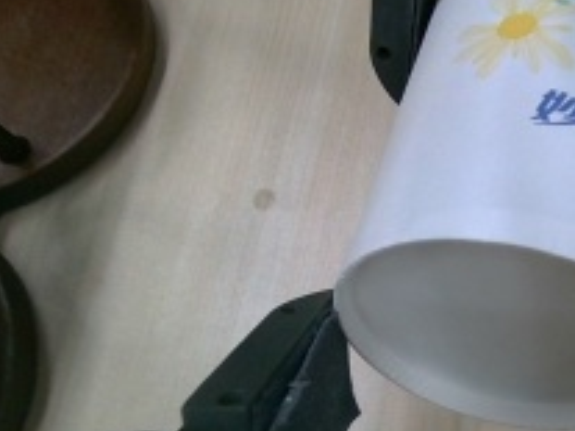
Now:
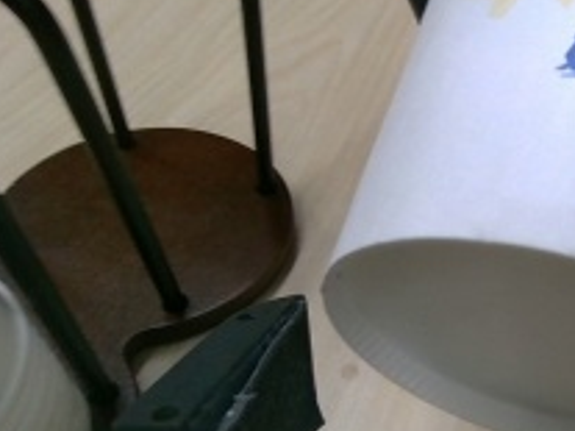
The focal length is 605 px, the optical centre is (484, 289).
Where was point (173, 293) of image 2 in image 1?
[4, 139]
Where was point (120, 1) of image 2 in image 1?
out of view
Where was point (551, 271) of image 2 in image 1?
moved
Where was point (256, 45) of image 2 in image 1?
out of view
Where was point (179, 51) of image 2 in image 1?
out of view
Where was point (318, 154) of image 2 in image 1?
out of view
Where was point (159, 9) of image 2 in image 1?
out of view
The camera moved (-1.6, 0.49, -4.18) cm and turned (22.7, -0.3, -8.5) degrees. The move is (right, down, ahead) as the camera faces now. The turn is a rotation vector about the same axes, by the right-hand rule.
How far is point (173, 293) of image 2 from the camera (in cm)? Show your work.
In image 1: (4, 139)
Lens distortion: small
With the camera's turn undone = (4, 139) rotated by (-22.7, 0.3, 8.5) degrees = (37, 315)
Parallax in x = 37 − 173 = -136 px
Pixels from centre = 37 − 484 = -447 px
Depth = (focal length × move right − pixels from centre × move ahead) ÷ parallax = (605 × (-1.6) − (-447) × (-4.18)) ÷ (-136) = (-968 − 1868.46) ÷ (-136) = -2836.46 ÷ (-136) = 20.9 cm
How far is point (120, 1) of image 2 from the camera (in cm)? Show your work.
In image 1: out of view, so can't triangulate
Estimated depth ≈ 33.4 cm
